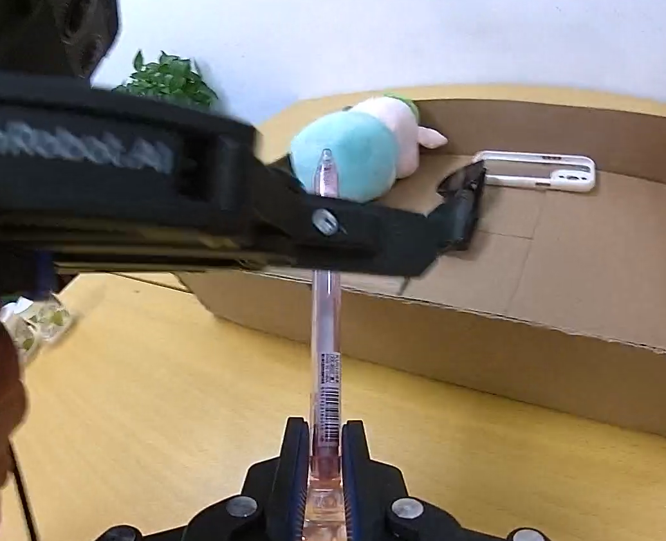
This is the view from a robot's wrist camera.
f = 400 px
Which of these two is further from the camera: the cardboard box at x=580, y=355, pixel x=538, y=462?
pixel x=538, y=462

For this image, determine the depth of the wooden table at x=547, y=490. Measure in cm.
16.4

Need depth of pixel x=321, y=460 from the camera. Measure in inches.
4.2

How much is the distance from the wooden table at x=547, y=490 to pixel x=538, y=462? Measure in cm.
1.8

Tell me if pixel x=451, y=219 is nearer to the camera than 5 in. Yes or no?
no

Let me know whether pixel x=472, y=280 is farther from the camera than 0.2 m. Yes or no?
yes

